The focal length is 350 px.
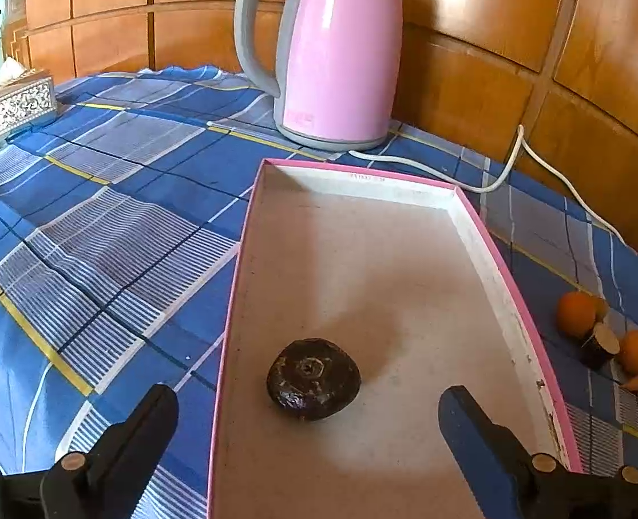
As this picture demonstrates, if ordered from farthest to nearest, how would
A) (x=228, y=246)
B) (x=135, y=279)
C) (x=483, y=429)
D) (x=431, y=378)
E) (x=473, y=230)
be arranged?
(x=473, y=230) → (x=228, y=246) → (x=135, y=279) → (x=431, y=378) → (x=483, y=429)

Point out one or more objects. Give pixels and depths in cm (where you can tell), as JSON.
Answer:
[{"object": "patterned tissue box", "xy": [10, 109]}, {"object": "pink-edged tray", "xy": [506, 281], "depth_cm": 23.1}, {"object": "pink kettle", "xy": [333, 43], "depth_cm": 31.2}]

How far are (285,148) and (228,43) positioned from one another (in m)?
0.370

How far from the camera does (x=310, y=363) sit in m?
0.163

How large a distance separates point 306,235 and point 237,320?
4.06 inches

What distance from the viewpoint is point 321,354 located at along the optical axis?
0.548 feet

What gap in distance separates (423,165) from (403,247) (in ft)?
0.522

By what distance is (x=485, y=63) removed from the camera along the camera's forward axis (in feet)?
1.350

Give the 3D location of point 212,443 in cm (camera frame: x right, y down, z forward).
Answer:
(-4.2, 7.3, 12.2)

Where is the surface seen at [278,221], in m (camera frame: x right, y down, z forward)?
(-0.031, -0.030, 0.276)

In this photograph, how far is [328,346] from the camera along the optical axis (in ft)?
0.562

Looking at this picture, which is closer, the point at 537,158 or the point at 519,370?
the point at 519,370

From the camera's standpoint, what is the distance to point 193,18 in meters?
0.553

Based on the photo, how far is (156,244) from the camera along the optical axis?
244mm

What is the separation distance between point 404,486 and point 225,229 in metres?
0.216

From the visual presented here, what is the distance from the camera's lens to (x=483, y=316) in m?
0.233

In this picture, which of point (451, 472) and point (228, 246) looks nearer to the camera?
point (451, 472)

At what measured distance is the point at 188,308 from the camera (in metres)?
0.205
